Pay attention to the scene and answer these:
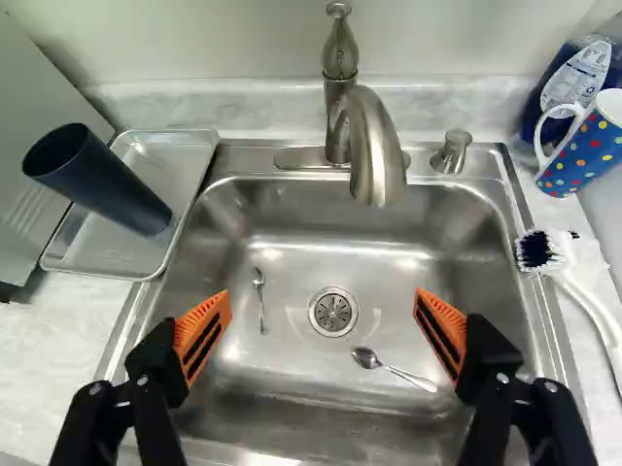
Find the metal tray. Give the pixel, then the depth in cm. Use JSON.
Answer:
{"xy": [86, 250], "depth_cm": 40.1}

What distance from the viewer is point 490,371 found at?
0.353ft

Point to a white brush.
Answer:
[594, 312]

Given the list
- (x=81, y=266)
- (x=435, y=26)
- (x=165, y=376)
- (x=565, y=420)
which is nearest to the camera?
(x=565, y=420)

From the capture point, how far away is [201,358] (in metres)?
0.142

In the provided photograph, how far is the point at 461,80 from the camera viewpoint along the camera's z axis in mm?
387

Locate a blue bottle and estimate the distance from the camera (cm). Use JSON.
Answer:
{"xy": [562, 85], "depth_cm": 31.9}

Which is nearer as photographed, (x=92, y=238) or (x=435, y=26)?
(x=435, y=26)

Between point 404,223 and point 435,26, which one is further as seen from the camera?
point 404,223

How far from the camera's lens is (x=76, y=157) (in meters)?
0.258

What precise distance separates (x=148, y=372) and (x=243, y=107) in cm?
48.4

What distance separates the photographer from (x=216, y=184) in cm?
45.1

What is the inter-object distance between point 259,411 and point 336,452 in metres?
0.169

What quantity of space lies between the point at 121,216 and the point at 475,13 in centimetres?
59.5

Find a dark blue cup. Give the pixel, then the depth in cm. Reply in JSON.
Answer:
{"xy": [107, 186], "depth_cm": 30.2}

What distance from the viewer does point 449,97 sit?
1.318ft

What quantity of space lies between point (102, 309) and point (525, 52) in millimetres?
776

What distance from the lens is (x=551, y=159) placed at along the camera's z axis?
354 mm

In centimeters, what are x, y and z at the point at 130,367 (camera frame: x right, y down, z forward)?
(-8.4, 5.6, 10.1)

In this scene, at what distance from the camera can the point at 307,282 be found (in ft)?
1.869

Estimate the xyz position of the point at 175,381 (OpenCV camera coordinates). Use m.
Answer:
(-0.072, 0.070, 0.115)

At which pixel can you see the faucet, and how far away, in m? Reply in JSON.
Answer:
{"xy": [376, 151], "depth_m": 0.193}

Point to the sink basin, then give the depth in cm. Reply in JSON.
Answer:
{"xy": [292, 252], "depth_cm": 59.5}
